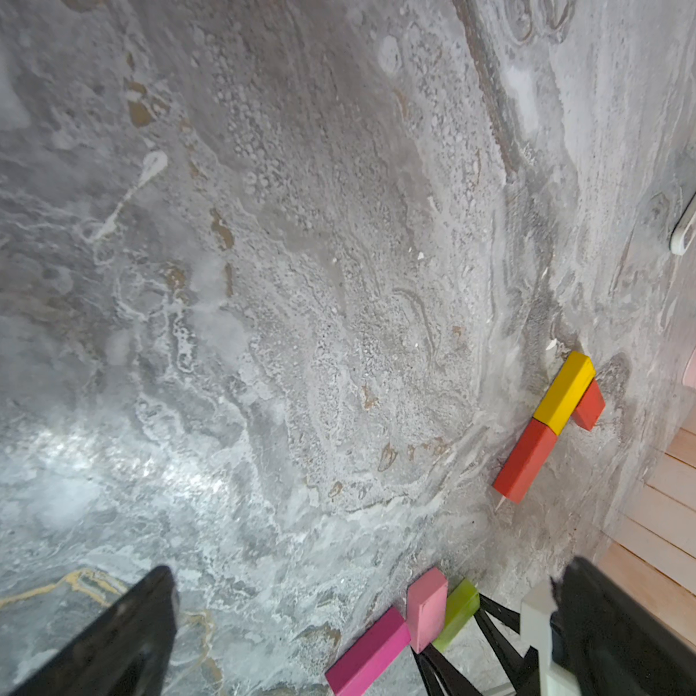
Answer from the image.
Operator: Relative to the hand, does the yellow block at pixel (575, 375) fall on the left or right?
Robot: right
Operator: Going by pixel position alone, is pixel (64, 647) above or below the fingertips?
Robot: below
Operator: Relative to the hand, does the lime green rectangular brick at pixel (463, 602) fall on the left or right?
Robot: right
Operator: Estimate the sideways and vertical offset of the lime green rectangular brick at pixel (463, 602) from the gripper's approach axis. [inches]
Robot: right 3.0 and down 9.0
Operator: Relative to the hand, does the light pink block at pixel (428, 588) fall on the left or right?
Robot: right
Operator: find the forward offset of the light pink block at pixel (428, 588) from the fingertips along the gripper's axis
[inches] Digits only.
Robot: 4.6
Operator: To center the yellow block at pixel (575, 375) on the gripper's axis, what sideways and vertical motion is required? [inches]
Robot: right 6.2 and down 2.3
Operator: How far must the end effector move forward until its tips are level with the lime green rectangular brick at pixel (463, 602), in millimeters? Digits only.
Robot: 140
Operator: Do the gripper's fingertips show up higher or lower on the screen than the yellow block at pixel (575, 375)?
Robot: lower
